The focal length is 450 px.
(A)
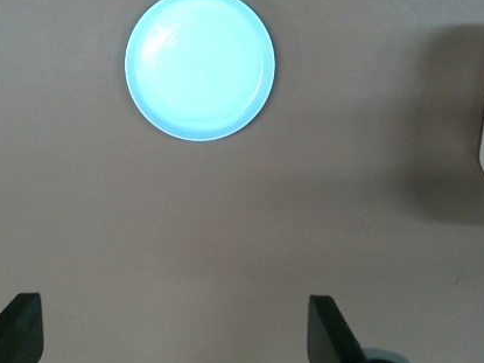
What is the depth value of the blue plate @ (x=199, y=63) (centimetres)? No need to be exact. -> 56
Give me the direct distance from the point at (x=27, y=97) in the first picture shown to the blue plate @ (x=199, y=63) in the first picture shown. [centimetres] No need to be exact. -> 23
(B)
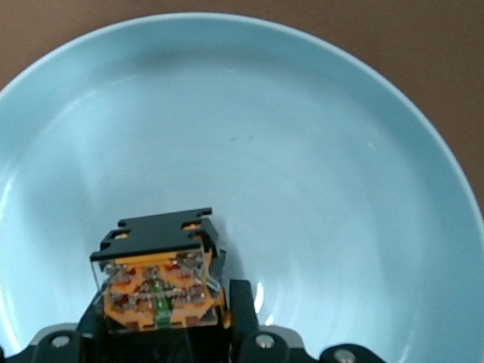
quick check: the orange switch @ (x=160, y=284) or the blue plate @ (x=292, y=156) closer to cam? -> orange switch
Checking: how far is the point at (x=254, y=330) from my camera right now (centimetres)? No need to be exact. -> 13
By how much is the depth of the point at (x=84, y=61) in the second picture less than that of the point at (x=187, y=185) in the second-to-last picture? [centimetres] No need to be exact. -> 46
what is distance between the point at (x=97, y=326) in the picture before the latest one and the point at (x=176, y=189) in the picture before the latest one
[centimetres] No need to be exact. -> 24
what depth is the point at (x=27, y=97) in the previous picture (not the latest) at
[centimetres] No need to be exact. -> 56
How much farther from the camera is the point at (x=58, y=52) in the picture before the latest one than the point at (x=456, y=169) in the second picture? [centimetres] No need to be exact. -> 41
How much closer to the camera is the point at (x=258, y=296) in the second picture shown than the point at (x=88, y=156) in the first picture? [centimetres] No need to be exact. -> 42
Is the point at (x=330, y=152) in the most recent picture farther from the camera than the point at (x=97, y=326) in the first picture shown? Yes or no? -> no
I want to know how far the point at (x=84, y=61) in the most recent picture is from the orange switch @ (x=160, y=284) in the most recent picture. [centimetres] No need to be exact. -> 7
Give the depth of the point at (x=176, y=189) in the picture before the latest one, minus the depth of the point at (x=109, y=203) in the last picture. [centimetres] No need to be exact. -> 45
